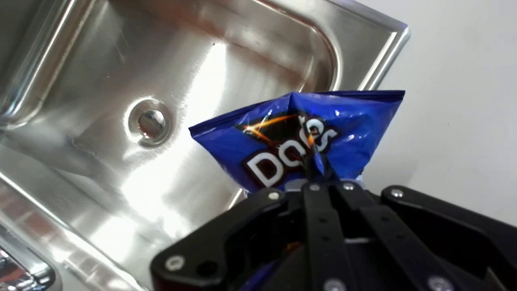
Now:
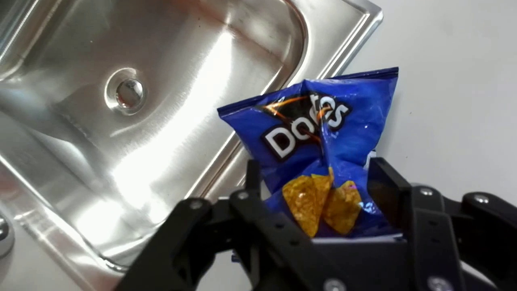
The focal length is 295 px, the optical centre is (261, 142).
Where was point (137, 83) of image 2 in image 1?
[157, 112]
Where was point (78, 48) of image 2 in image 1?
[95, 84]
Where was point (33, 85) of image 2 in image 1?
[54, 124]
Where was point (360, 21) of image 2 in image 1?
[388, 39]
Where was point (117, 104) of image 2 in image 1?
[140, 135]
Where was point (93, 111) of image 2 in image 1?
[117, 145]
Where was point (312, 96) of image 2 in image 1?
moved
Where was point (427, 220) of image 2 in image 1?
on the gripper
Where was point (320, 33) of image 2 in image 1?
[348, 54]
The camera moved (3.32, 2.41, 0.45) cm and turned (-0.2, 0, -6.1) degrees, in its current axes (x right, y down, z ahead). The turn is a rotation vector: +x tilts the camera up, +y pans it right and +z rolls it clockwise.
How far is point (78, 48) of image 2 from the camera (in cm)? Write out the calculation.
Same point in image 1: (95, 84)
Lens distortion: small
With the camera's turn undone = (95, 84) rotated by (0.2, 0, 6.1) degrees = (102, 66)
Disparity in x = 102 − 78 = 24 px
Pixels from centre = 102 − 261 = -159 px
Depth = (focal length × move right − pixels from centre × move ahead) ÷ disparity = (295 × 3.32 − (-159) × 0.45) ÷ 24 = (979.4 − (-71.55)) ÷ 24 = 1050.95 ÷ 24 = 43.8 cm
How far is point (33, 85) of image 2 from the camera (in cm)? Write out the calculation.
Same point in image 1: (54, 124)
Lens distortion: small
With the camera's turn undone = (54, 124) rotated by (0.2, 0, 6.1) degrees = (57, 101)
Disparity in x = 57 − 33 = 24 px
Pixels from centre = 57 − 261 = -204 px
Depth = (focal length × move right − pixels from centre × move ahead) ÷ disparity = (295 × 3.32 − (-204) × 0.45) ÷ 24 = (979.4 − (-91.8)) ÷ 24 = 1071.2 ÷ 24 = 44.6 cm
